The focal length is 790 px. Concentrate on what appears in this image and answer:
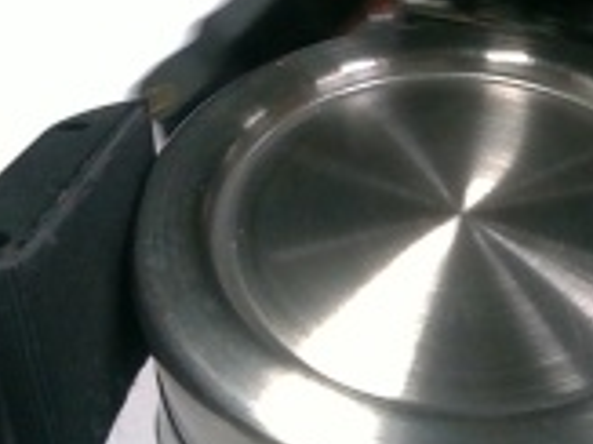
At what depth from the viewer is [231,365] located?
0.076m

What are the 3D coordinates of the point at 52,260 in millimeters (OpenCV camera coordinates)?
(-23, 4, 78)

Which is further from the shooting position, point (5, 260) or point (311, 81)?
point (311, 81)

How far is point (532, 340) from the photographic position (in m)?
0.074

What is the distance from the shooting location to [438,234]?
0.278ft

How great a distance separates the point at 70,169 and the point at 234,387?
3.1cm

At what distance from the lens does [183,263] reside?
3.37 inches

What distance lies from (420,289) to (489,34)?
0.141 feet

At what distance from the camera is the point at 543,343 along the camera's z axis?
2.91 inches

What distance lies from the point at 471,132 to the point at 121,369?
4.9 centimetres

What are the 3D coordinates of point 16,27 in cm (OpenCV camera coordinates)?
(-12.2, -8.6, 36.8)

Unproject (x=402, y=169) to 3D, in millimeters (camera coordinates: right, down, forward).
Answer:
(12, -6, 91)

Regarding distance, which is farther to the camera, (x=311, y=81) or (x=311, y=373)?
(x=311, y=81)

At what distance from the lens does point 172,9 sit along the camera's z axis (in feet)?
1.226

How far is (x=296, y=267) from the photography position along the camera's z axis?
0.085 m

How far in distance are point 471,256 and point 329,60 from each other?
3.7 cm

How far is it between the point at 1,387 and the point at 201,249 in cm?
2.3

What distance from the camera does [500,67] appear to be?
10.1cm

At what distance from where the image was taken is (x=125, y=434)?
248 millimetres

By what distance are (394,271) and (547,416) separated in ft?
0.072
